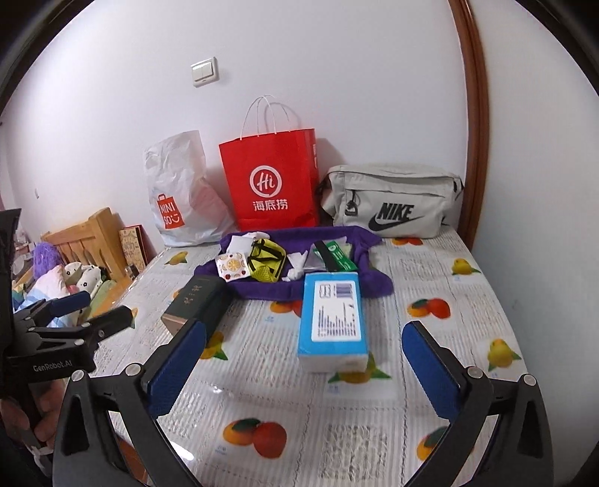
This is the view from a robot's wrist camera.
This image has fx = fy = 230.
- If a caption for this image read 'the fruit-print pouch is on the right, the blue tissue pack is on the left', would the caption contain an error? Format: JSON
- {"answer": "yes"}
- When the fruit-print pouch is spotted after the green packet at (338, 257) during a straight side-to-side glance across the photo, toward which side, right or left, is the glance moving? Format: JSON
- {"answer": "left"}
